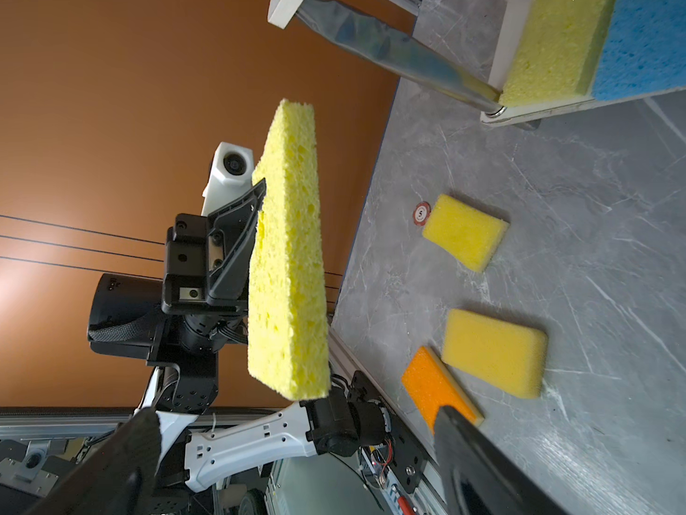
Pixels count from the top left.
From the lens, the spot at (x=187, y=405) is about 307 millimeters away.
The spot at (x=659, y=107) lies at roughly 336 millimeters from the camera.
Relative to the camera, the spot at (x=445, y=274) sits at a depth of 512 millimeters.
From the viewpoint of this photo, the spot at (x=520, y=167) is 437 millimeters away.
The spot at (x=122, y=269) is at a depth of 590 millimeters.
